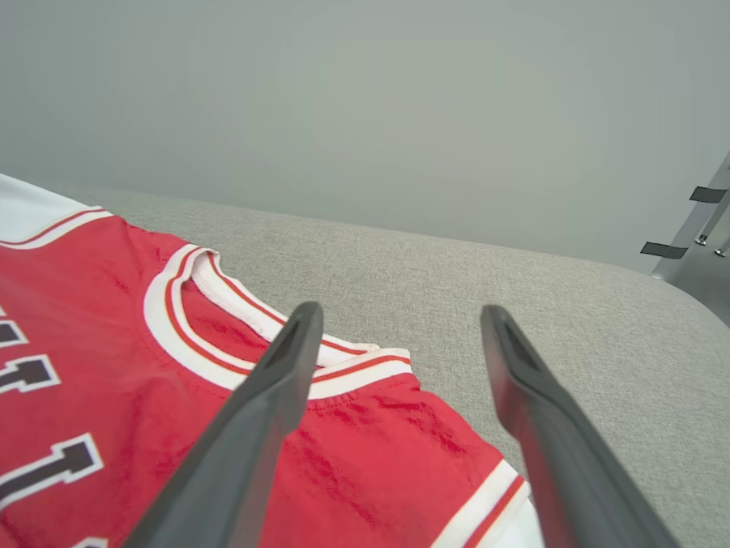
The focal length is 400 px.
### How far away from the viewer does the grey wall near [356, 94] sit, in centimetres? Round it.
50

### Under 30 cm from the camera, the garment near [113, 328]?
Yep.

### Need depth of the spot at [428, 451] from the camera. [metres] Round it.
0.17

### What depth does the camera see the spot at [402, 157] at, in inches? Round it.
21

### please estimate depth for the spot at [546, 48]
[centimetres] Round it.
44

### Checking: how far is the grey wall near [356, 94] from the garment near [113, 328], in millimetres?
412

